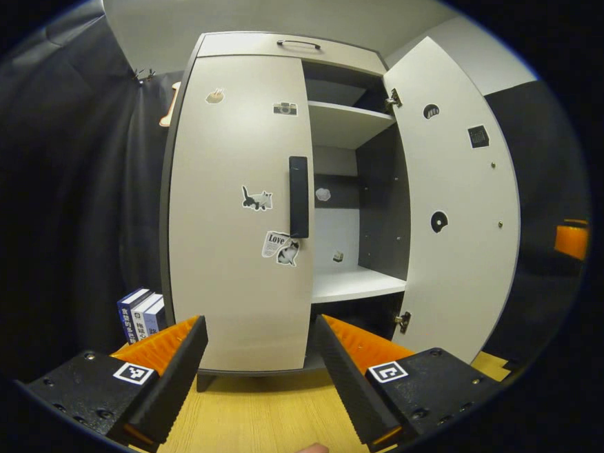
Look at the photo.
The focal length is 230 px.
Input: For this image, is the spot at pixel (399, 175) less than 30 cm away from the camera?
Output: Nope
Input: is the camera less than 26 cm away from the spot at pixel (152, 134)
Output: Nope
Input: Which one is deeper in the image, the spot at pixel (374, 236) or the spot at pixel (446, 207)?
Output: The spot at pixel (374, 236)
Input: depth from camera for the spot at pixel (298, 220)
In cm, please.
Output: 32.4 cm
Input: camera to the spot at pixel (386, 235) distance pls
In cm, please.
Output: 56.1 cm
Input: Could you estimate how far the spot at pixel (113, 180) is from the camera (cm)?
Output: 57.9 cm
